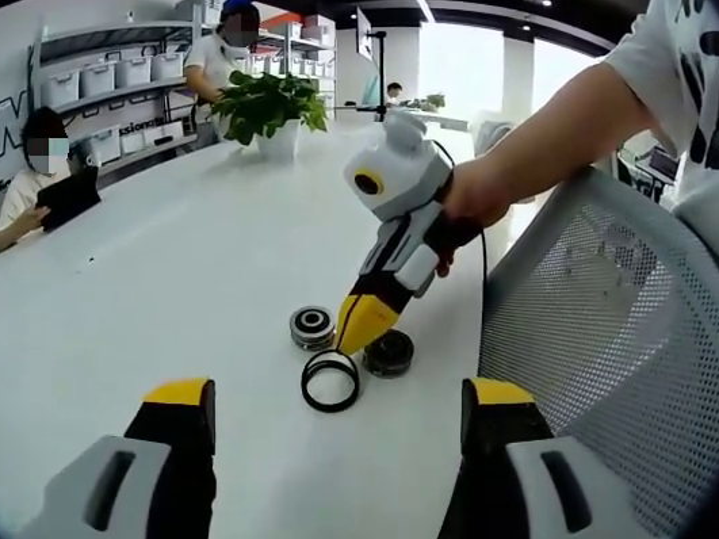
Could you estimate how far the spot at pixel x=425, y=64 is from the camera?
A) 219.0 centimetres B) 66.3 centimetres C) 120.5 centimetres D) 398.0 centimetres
D
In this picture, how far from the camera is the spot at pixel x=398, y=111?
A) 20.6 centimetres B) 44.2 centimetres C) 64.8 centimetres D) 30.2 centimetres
A
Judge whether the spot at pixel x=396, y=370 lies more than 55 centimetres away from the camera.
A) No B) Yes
A
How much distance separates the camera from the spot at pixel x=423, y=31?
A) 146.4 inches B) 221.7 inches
A
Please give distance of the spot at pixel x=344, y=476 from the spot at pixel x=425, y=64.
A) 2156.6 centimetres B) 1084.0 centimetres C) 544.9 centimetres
C
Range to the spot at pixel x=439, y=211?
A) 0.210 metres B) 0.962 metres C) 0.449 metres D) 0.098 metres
A
